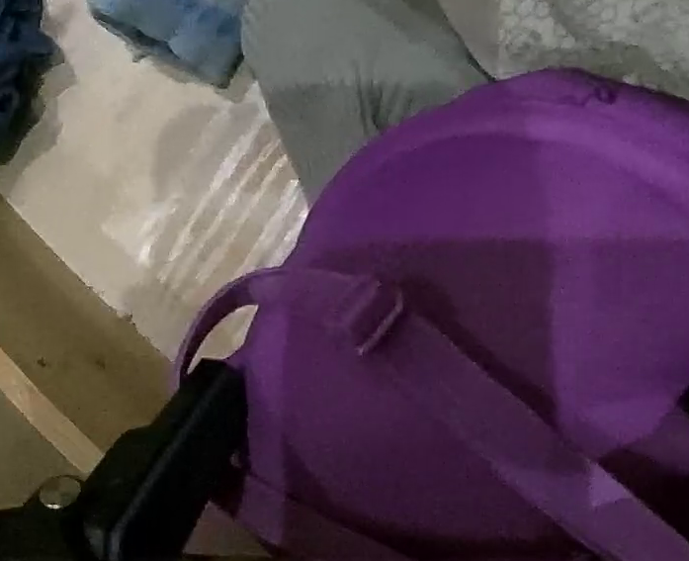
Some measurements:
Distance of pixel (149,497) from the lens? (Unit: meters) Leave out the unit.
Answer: 0.08
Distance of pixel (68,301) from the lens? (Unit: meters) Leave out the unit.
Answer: 0.19
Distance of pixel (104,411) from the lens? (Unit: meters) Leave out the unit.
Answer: 0.16
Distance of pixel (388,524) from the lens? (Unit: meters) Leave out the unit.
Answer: 0.10
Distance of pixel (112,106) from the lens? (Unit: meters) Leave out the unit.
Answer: 0.20
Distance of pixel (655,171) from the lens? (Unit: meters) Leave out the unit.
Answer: 0.08
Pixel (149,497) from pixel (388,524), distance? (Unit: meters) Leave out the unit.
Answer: 0.04
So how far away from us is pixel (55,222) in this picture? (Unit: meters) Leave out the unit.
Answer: 0.20
